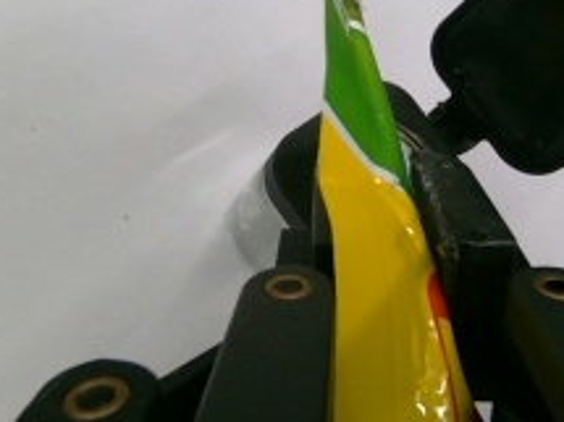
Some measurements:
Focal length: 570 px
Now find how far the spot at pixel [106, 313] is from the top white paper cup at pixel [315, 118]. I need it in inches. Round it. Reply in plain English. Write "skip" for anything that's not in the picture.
skip

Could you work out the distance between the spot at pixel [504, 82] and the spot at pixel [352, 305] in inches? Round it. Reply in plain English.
About 6in apart.

